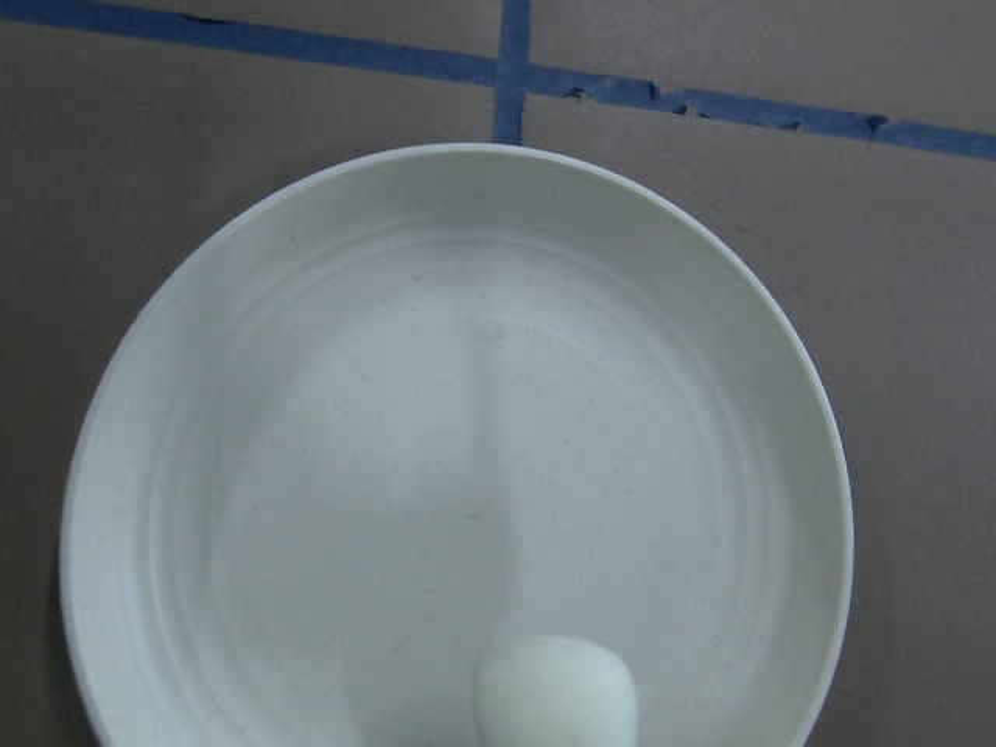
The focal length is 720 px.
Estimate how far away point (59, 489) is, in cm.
19.6
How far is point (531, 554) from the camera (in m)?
0.207
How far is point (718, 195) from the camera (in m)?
0.239
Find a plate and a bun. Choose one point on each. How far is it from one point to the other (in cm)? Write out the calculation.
Plate: pixel (313, 438), depth ≈ 20.3 cm
Bun: pixel (556, 694), depth ≈ 17.8 cm
Difference across the image ≈ 9.0 cm
Depth difference = 20.3 − 17.8 = 2.5 cm
Total distance = √(difference across the image² + depth difference²) = √(9.0² + 2.5²) = 9.3 cm
